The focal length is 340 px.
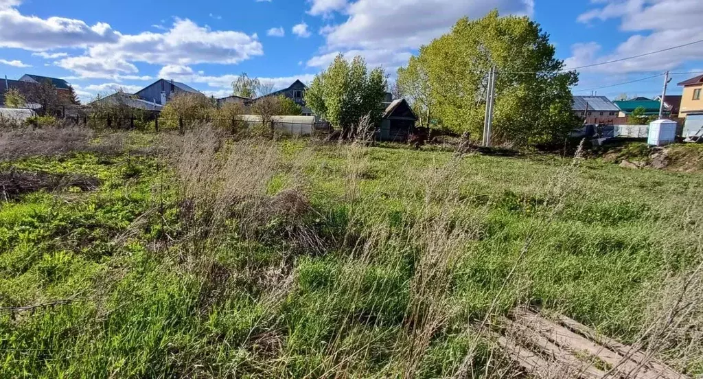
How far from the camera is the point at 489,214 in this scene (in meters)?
5.11

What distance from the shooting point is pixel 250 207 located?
3.67 metres

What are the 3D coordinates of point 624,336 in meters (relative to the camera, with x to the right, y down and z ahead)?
(2.07, 1.12, 2.57)

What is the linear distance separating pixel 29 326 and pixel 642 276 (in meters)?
5.16

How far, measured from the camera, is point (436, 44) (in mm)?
27141

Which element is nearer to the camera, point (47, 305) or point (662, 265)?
point (47, 305)

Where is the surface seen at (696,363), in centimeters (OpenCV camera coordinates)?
(210, 106, 206)

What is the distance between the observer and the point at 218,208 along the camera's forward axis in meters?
3.29

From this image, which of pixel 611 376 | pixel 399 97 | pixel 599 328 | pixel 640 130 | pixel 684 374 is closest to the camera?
pixel 611 376

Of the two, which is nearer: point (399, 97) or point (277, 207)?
point (277, 207)

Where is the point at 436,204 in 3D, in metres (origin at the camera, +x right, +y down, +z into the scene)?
(0.81, 0.15, 3.22)

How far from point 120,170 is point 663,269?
893 cm

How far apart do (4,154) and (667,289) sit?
11407mm

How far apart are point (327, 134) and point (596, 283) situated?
1522 cm

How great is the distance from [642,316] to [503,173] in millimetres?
8531

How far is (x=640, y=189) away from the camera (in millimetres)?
8727

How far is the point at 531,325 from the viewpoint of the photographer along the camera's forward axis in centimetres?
241

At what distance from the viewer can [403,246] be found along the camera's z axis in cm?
350

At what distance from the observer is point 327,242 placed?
3.79m

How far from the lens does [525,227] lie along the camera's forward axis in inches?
183

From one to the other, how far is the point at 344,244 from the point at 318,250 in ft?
1.38

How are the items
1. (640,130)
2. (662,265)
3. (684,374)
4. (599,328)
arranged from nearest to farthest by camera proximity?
(684,374) → (599,328) → (662,265) → (640,130)

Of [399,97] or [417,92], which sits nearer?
[417,92]
